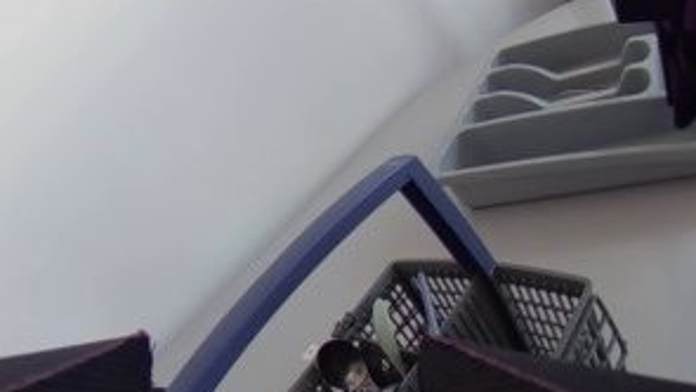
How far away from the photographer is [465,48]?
39.84 inches

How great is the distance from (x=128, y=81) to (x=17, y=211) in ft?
0.768

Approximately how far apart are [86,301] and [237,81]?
0.385 metres

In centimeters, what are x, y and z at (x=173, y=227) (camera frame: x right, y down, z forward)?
(-24.6, 4.5, 72.6)

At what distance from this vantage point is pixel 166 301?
0.724 m

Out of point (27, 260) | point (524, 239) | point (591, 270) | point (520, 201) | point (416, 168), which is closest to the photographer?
point (416, 168)

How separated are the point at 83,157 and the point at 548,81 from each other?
23.98 inches

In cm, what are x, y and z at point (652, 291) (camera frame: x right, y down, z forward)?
(22.8, 6.8, 34.8)

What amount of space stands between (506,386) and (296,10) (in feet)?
2.665

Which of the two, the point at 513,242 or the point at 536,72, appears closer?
the point at 513,242

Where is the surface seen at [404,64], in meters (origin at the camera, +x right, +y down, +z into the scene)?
(0.104, -0.233, 0.933)

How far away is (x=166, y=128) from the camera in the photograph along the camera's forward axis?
71.2cm

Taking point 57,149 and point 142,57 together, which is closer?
point 57,149

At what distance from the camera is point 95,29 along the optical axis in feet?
2.122

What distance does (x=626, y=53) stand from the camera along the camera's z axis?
0.551 metres

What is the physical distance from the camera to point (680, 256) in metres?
0.353

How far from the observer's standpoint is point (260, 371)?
544mm

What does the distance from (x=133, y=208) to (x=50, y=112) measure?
0.580 feet

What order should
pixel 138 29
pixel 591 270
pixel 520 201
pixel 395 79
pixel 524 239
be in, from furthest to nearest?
pixel 395 79 → pixel 138 29 → pixel 520 201 → pixel 524 239 → pixel 591 270

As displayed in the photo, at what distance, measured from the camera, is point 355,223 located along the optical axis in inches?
9.20

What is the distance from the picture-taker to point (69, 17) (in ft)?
2.054

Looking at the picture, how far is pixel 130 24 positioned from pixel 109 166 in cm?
20.1
